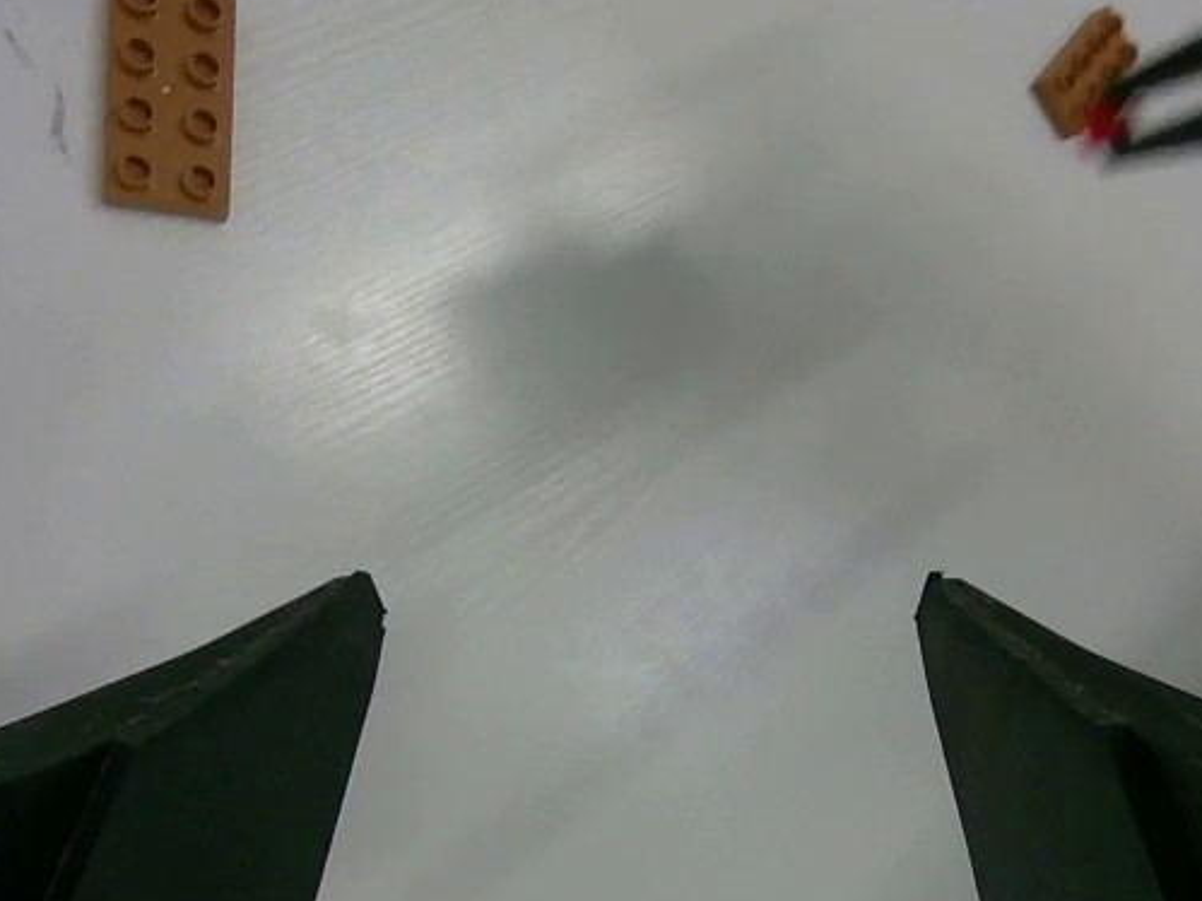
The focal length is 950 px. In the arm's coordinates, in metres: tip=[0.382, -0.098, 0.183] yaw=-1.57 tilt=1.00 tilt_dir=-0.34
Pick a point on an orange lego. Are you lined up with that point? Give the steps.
Orange lego: at (167, 30)
Where the gripper would land if it went straight down: (419, 563)
Gap right in the picture: about -0.074 m
Gap up in the picture: about 0.151 m
Picture right, in the arm's axes = (cos(yaw), sin(yaw)) = (cos(-1.57), sin(-1.57)) = (0.001, -1.000)
Picture up, in the arm's axes = (-sin(yaw), cos(yaw)) = (1.000, 0.001)
Move = gap right * picture right + gap up * picture up = -0.074 * (0.001, -1.000) + 0.151 * (1.000, 0.001) = (0.151, 0.074) m
New position = tip + move = (0.382, -0.098) + (0.151, 0.074) = (0.533, -0.024) m
Distance to move = sqrt(0.151^2 + 0.074^2) = 0.168 m
Lined up (within 0.02 m)? 0.168 >= 0.02, so no
